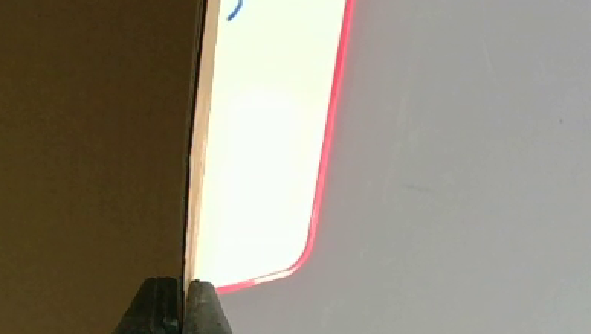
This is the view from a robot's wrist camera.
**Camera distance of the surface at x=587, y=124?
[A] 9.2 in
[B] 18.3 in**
B

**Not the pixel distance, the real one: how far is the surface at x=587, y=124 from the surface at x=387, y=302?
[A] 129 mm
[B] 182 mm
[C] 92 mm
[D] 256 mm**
B

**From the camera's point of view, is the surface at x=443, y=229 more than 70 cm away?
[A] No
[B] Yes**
A

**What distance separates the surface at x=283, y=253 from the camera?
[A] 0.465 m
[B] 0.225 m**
A

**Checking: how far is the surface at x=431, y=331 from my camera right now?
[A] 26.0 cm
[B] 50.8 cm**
B

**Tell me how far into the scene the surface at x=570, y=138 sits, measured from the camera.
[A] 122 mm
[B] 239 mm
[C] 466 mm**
C

